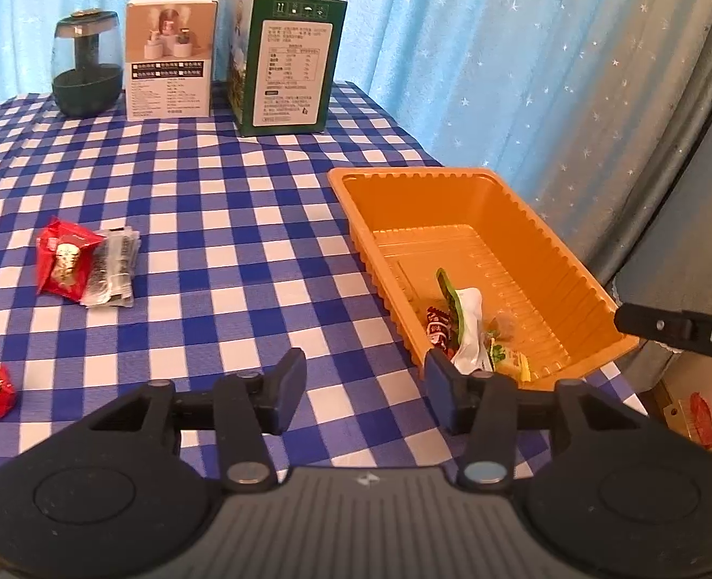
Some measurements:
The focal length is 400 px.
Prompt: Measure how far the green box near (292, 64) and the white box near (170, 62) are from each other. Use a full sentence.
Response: Taking depth into account, the green box near (292, 64) and the white box near (170, 62) are 18.5 cm apart.

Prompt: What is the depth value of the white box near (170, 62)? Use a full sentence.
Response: From the viewpoint of this photo, the white box near (170, 62) is 46.7 cm away.

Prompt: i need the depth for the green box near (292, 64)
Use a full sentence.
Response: From the viewpoint of this photo, the green box near (292, 64) is 46.7 cm away.

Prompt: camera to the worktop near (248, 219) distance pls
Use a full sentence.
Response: From the lens, the worktop near (248, 219) is about 40.9 cm away.

